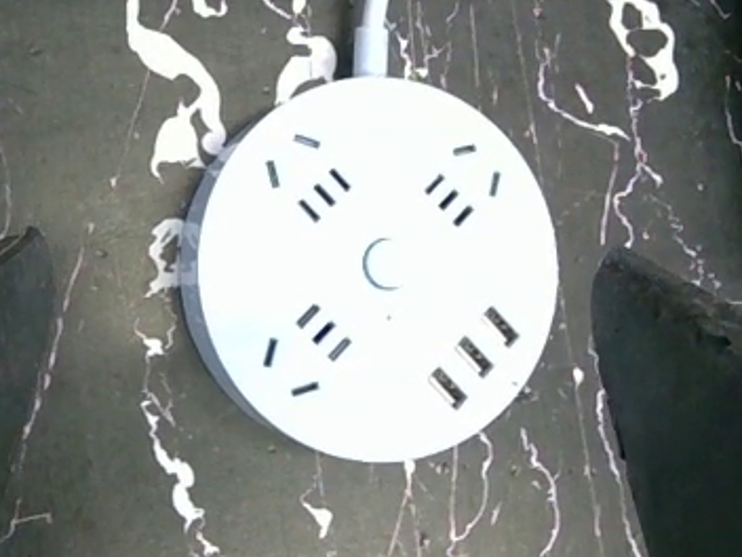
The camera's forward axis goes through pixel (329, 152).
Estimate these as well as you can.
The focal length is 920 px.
Roughly where is the round white socket relative to the camera, in inches? Use x right, y down, z forward for the axes and give x, y, z. Answer: [0.4, 1.1, 10.0]
